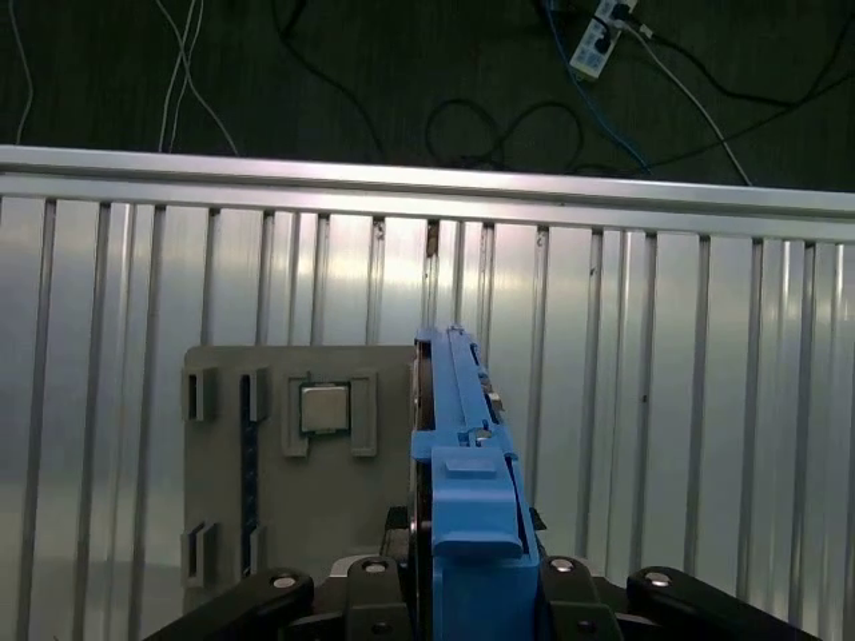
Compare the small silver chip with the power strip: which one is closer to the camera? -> the small silver chip
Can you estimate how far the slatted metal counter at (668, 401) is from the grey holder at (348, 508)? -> ~244 millimeters
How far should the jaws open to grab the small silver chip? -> ~33 millimeters
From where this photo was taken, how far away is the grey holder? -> ~372 millimeters
